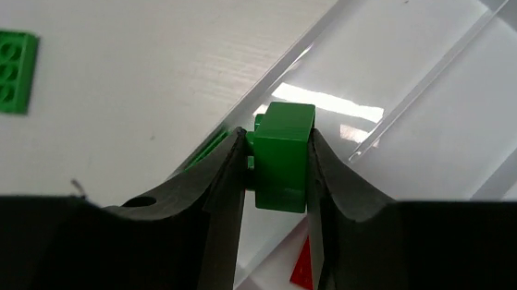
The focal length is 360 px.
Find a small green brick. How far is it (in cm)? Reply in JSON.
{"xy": [16, 47], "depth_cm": 27.5}
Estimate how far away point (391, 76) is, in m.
0.26
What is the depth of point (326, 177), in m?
0.09
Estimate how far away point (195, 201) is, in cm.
7.5
